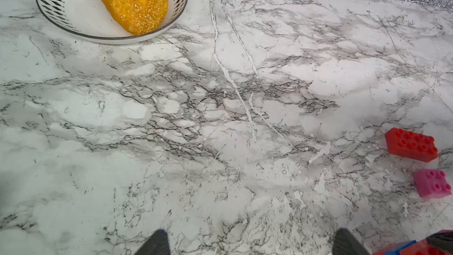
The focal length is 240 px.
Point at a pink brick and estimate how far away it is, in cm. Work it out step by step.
Location: (434, 187)
Edges: (417, 188), (445, 179)
Size in pixels = sqrt((445 - 417)**2 + (188 - 179)**2) = 29 px
True size ~ 3.8 cm
Distance from the camera = focal length * true size / size in pixels = 240 * 3.8 / 29 = 31.4 cm
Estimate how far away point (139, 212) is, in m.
0.24
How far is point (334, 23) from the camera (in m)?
0.47
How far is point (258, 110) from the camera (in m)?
0.33
